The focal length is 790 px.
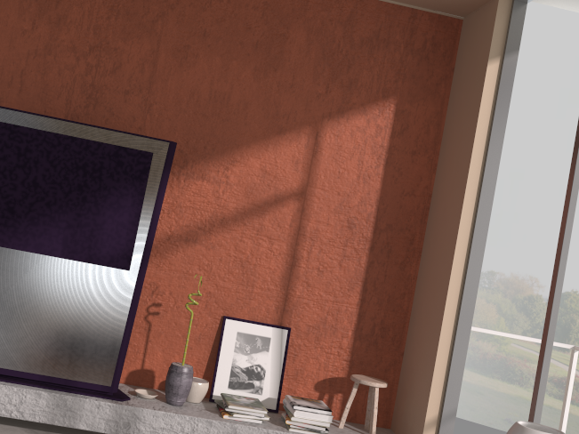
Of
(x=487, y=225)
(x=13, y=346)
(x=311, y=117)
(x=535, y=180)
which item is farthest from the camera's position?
(x=535, y=180)

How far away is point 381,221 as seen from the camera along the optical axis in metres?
5.44

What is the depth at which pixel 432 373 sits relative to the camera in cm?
491

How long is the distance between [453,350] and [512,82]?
170cm

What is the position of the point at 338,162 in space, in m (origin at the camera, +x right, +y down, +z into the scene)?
(0.33, -0.37, 5.39)

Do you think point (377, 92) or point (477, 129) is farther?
point (377, 92)

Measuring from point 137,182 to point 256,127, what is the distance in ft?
3.19

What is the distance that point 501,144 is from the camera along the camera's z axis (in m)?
4.95

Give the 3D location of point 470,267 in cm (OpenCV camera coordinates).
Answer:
(110, 31, 492)

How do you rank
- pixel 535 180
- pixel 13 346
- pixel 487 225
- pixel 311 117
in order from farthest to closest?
pixel 535 180 → pixel 311 117 → pixel 487 225 → pixel 13 346

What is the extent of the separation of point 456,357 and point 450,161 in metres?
1.28

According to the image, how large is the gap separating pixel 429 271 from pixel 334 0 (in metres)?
1.95

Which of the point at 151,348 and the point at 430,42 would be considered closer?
the point at 151,348

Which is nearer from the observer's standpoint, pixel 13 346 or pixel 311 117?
pixel 13 346

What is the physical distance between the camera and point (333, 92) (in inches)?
212

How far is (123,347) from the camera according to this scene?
4.69 m

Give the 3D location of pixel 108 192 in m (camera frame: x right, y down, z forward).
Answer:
(-1.10, -0.15, 4.72)

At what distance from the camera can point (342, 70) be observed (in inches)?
213

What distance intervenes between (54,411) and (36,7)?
2.56m

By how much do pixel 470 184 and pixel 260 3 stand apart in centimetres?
185

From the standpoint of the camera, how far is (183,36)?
205 inches

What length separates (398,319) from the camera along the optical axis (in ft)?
17.9

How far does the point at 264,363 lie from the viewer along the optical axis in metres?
5.25
